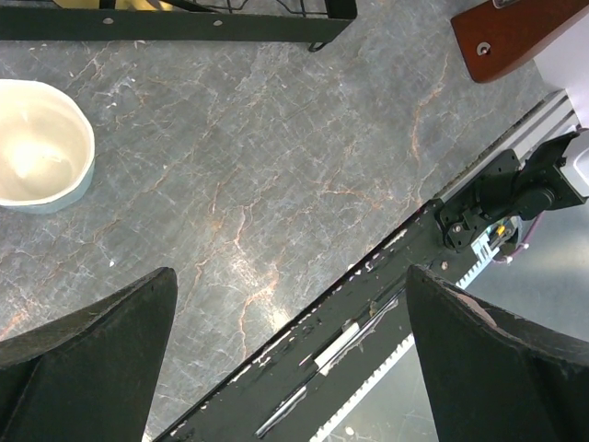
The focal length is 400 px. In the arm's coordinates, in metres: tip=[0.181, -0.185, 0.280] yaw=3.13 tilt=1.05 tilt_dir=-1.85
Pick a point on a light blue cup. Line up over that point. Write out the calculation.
Light blue cup: at (13, 143)
Going straight down, the gripper lands at: (176, 269)
Error right in the picture ~ -0.137 m
Error up in the picture ~ 0.105 m
Picture right, in the arm's axes = (cos(yaw), sin(yaw)) = (cos(3.13), sin(3.13)) = (-1.000, 0.012)
Picture up, in the arm's axes = (-sin(yaw), cos(yaw)) = (-0.012, -1.000)
Move = error right * picture right + error up * picture up = -0.137 * (-1.000, 0.012) + 0.105 * (-0.012, -1.000) = (0.136, -0.107) m
New position = tip + move = (0.181, -0.185) + (0.136, -0.107) = (0.317, -0.292) m
Length of the move = sqrt(0.136**2 + (-0.107)**2) = 0.173 m
Lined up already (within 0.02 m)? 0.173 >= 0.02, so no
